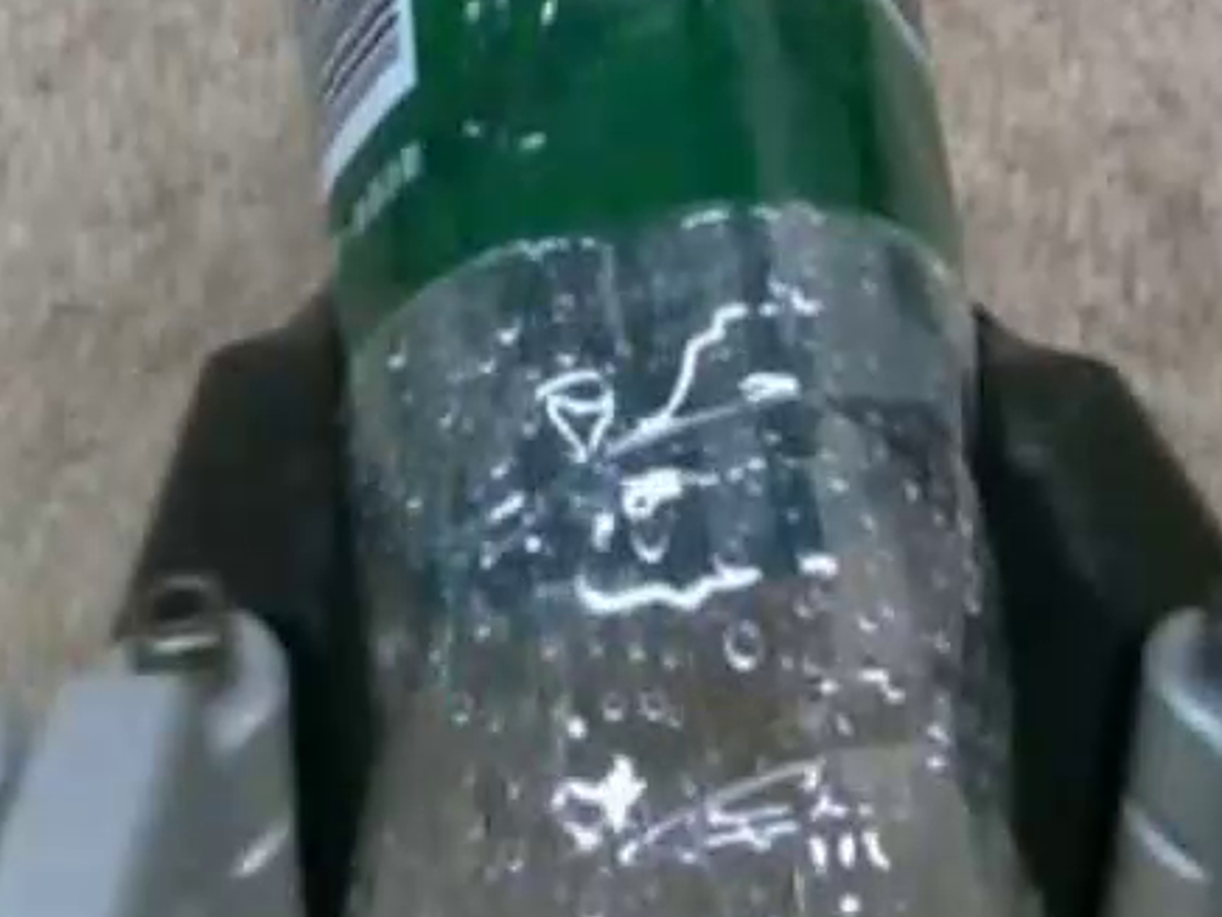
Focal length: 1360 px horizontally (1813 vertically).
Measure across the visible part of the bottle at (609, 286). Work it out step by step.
True size ≈ 4.6 cm
Opposite edges: (339, 295), (955, 275)
Size in pixels = √((955 - 339)² + (295 - 275)²) = 616 px
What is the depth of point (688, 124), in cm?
9.4
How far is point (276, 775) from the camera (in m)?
0.083
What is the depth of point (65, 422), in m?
0.140
